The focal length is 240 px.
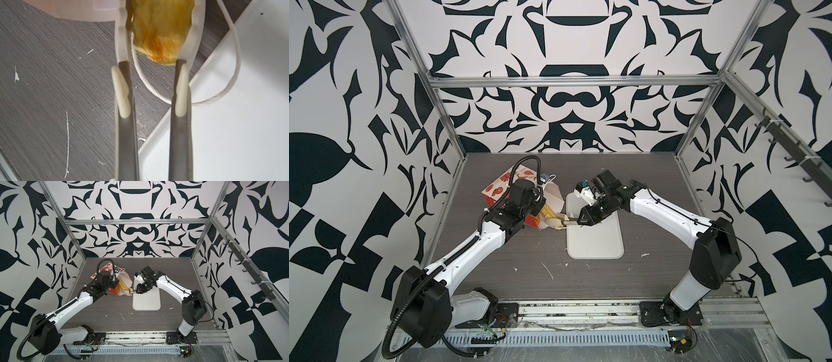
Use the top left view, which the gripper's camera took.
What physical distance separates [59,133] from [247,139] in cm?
21.9

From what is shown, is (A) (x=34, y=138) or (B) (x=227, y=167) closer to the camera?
(B) (x=227, y=167)

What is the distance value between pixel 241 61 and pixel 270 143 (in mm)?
68

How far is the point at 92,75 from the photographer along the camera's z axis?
0.27 meters

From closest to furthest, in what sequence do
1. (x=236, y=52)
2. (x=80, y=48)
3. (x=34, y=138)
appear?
(x=236, y=52) → (x=80, y=48) → (x=34, y=138)

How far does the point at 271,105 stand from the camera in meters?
0.19

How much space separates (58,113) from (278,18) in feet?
0.83

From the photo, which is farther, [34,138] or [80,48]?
[34,138]

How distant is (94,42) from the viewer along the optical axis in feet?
0.89

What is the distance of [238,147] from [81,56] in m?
0.19

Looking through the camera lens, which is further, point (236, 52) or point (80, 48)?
point (80, 48)

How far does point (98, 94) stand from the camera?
27.1cm

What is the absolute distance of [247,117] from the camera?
0.20 m

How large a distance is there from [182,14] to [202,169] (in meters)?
0.13

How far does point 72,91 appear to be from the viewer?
288 millimetres

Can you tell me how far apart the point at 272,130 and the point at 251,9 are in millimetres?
94

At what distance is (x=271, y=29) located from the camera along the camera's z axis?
186 mm

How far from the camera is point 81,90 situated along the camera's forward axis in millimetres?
283

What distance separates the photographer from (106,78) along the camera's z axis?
0.871 ft

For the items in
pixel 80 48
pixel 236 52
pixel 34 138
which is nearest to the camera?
pixel 236 52

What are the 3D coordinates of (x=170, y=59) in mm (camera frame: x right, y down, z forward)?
(20, -22, 184)

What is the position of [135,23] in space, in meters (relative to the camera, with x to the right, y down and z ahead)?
(-0.007, -0.048, 0.182)

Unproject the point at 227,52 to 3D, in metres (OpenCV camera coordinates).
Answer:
(0.072, -0.030, 0.201)
